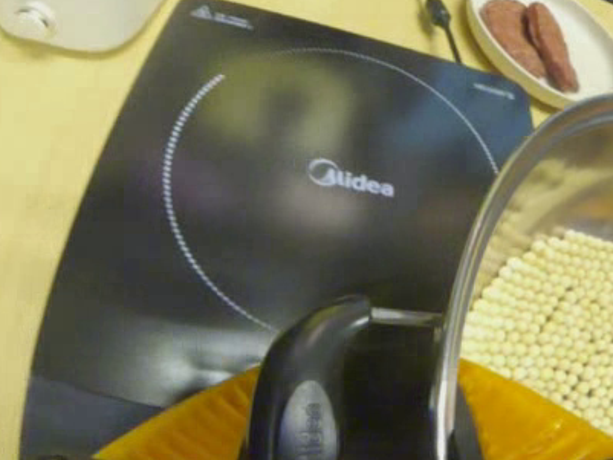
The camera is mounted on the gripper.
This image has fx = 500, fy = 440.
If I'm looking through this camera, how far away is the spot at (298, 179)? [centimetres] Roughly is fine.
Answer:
23
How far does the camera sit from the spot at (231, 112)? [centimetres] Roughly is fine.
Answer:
24
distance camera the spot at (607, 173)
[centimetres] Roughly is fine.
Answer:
21
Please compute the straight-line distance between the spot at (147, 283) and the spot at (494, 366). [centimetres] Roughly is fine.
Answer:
15
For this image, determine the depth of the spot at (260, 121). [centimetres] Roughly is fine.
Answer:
24
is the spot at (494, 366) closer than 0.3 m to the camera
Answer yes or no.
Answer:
yes
